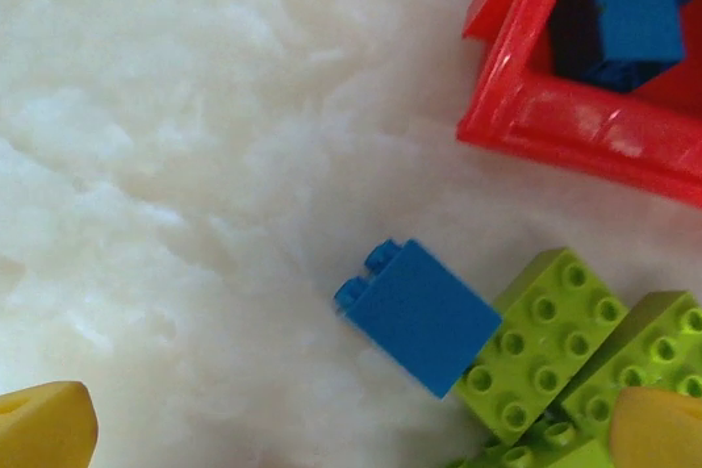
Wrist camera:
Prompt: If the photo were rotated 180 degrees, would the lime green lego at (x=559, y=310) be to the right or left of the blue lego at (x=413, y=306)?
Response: Left

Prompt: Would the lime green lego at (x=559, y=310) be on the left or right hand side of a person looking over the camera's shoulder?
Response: Right

